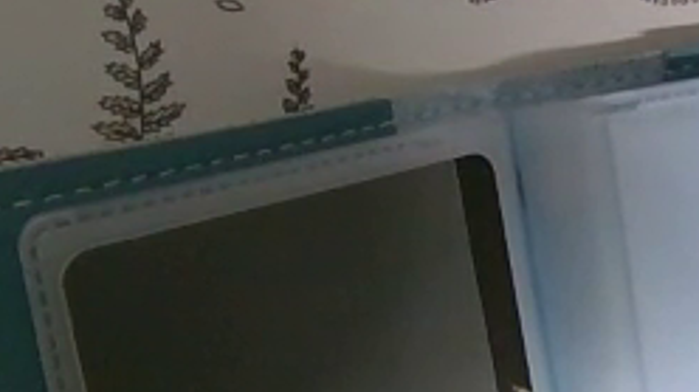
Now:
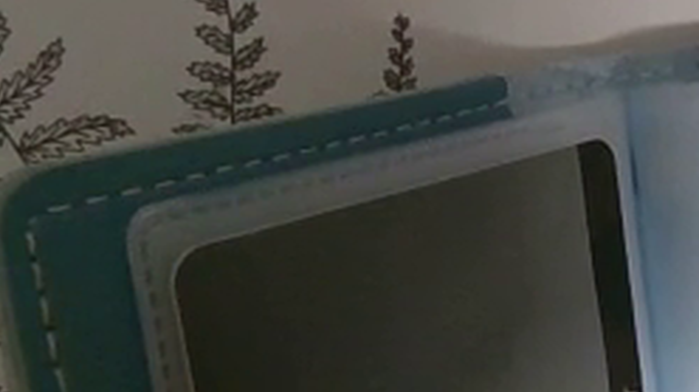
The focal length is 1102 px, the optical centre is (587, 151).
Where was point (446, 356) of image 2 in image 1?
[335, 352]
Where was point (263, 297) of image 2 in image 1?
[154, 296]
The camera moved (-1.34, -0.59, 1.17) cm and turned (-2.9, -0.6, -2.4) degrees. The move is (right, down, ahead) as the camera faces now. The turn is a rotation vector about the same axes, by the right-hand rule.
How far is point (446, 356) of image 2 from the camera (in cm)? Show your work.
Same point in image 1: (335, 352)
Lens distortion: small
Corrected for the turn = (335, 352) rotated by (2.9, 0.6, 2.4) degrees = (342, 284)
Shift in x = 342 − 446 = -104 px
Pixels from centre = 342 − 587 = -245 px
Depth = (focal length × move right − pixels from centre × move ahead) / shift = (1102 × (-1.34) − (-245) × 1.17) / (-104) = (-1476.68 − (-286.65)) / (-104) = -1190.03 / (-104) = 11.4 cm
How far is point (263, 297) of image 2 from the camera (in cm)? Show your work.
Same point in image 1: (154, 296)
Lens distortion: small
Corrected for the turn = (154, 296) rotated by (2.9, 0.6, 2.4) degrees = (165, 221)
Shift in x = 165 − 263 = -98 px
Pixels from centre = 165 − 587 = -422 px
Depth = (focal length × move right − pixels from centre × move ahead) / shift = (1102 × (-1.34) − (-422) × 1.17) / (-98) = (-1476.68 − (-493.74)) / (-98) = -982.94 / (-98) = 10.0 cm
